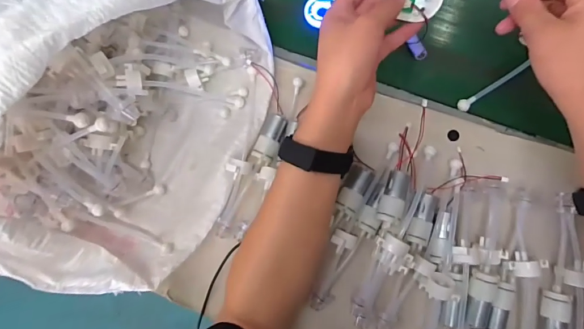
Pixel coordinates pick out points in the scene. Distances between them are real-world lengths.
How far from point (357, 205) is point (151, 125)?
0.926 ft

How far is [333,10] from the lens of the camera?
33.5 centimetres

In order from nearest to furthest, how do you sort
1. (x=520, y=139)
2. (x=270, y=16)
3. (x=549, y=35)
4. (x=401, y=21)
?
(x=549, y=35) < (x=401, y=21) < (x=520, y=139) < (x=270, y=16)

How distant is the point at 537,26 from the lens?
30.7 cm

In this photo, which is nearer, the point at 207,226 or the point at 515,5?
the point at 515,5

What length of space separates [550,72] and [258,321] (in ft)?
1.127

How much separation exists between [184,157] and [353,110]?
0.245 metres

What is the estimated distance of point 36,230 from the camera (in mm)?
339

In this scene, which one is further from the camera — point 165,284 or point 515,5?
point 165,284

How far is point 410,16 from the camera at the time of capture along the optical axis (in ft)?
1.157

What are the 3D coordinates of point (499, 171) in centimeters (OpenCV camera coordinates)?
(24.1, 0.8, 41.6)

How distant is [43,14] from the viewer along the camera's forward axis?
0.283m

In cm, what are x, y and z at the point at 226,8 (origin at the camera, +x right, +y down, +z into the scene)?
(-8.2, -19.5, 44.7)

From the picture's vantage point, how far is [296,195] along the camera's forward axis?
337mm

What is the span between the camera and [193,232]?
1.415 ft

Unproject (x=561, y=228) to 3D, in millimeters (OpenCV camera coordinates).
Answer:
(295, 70, 391)

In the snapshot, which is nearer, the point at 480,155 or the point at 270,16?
the point at 480,155

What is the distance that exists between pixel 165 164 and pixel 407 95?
12.65 inches

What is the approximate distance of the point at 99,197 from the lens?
1.399 feet

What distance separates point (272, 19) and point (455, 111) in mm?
306

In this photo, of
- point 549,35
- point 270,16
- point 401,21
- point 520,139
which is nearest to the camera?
point 549,35

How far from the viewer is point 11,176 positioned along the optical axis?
0.389 meters
